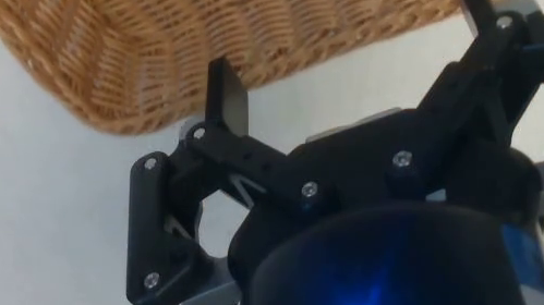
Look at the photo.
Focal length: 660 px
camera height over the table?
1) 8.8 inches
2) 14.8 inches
2

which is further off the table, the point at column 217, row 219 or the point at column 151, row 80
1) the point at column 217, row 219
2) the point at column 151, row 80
2

